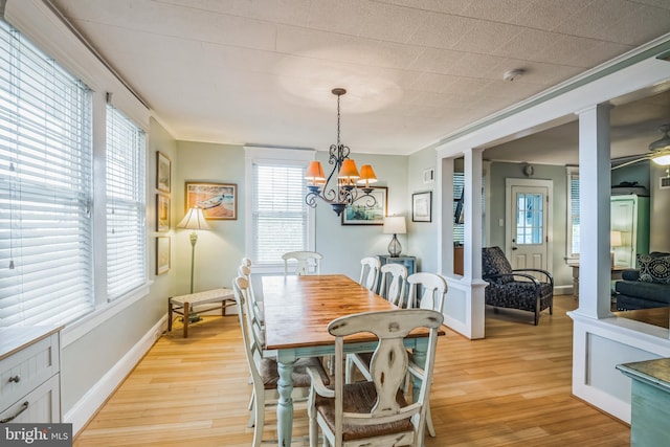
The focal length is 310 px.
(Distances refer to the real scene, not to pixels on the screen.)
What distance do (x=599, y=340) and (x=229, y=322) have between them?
12.9 ft

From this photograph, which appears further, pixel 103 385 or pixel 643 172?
pixel 643 172

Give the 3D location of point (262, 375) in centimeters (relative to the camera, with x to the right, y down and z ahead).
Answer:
(-44, 92, 192)

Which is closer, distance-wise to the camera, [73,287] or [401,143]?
[73,287]

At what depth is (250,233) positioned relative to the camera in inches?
184

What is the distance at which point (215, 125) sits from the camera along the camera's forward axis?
3777 mm

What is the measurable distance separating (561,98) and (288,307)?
2.75 m

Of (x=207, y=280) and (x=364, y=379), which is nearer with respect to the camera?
(x=364, y=379)

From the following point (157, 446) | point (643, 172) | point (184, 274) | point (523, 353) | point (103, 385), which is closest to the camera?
point (157, 446)

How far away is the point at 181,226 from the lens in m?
4.14

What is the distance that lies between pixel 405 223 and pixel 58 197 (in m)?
4.21

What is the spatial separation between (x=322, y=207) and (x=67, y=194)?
333 cm

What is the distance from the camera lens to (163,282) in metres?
3.91

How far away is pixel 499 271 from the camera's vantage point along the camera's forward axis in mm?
4730

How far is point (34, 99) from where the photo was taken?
1.69 m

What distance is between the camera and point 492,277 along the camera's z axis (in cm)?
473

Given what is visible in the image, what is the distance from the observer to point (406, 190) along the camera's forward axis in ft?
17.4

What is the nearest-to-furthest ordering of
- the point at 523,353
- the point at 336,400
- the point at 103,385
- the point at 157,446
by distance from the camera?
the point at 336,400
the point at 157,446
the point at 103,385
the point at 523,353

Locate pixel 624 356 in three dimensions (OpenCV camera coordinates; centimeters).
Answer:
(198, 91, 215)

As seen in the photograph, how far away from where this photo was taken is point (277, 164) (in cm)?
481

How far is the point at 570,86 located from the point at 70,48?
3513mm

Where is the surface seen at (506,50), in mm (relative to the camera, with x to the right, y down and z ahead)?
(1125, -1135, 2068)

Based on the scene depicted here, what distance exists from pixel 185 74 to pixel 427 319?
8.13 feet
